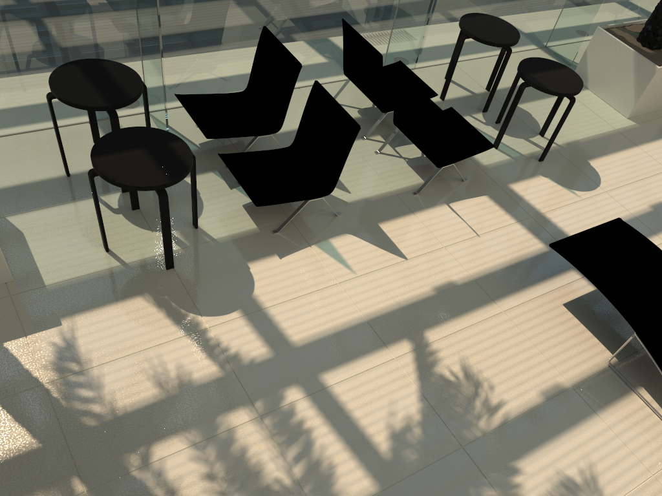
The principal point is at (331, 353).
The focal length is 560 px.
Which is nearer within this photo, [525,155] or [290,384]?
[290,384]

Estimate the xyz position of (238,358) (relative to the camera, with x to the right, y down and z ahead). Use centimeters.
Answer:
(-65, 4, 400)

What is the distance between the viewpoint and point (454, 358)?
4.33 meters

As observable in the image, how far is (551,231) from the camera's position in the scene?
545 centimetres

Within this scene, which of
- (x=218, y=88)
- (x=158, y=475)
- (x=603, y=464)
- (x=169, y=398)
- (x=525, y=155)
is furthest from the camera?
(x=525, y=155)

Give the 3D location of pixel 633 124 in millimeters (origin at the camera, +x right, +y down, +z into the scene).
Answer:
(3748, -2836, 6989)

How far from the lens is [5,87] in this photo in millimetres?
4679

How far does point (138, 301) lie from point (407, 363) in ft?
6.70

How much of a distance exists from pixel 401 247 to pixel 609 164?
10.2 ft

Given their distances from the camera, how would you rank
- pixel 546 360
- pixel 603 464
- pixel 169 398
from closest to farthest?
pixel 169 398 → pixel 603 464 → pixel 546 360

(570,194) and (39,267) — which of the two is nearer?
(39,267)

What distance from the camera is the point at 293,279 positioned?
453 centimetres

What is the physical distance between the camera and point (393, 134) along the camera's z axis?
5661 millimetres

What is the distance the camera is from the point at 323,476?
358 centimetres

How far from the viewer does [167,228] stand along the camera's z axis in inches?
160

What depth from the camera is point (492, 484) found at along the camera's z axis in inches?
147

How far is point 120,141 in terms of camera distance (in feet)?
13.1

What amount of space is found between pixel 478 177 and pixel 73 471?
4.64 m

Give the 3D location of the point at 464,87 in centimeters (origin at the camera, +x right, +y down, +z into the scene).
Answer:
(162, -322, 684)

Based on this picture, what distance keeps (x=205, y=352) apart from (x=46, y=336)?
3.52ft

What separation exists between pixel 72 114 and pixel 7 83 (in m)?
0.58

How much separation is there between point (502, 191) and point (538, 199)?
1.23 feet

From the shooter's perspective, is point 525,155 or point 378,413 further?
point 525,155
